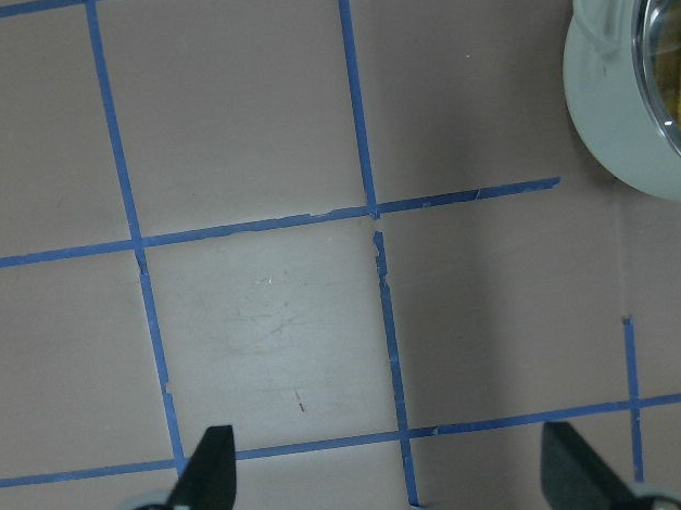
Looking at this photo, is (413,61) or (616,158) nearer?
(616,158)

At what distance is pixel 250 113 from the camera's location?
0.49 m

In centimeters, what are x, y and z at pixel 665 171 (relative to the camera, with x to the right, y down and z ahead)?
(25.7, -6.6, 39.5)

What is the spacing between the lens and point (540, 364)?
51.4 cm

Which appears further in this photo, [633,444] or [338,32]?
[633,444]

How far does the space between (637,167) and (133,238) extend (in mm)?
469

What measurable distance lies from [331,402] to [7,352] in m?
0.34

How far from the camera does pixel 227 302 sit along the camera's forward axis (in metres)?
0.51

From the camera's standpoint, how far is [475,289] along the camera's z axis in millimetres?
505

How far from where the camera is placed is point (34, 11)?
48.0 centimetres

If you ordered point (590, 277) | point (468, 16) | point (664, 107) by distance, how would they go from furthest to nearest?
point (590, 277)
point (468, 16)
point (664, 107)

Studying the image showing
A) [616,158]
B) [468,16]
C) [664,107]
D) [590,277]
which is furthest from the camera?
[590,277]

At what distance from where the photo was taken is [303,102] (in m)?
0.48

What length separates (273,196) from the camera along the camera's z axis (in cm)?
49.8

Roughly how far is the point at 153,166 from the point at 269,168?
0.11 metres

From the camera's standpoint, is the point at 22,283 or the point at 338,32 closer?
the point at 338,32

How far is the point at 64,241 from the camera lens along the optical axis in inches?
20.05

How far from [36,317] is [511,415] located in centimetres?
50.1

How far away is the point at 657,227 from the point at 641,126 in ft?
0.53

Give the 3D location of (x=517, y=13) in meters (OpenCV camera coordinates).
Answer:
(0.165, -0.226, 0.469)

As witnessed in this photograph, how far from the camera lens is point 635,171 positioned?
0.43 meters

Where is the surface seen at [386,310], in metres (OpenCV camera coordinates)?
(0.046, 0.057, 0.510)

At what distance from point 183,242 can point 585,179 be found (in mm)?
401
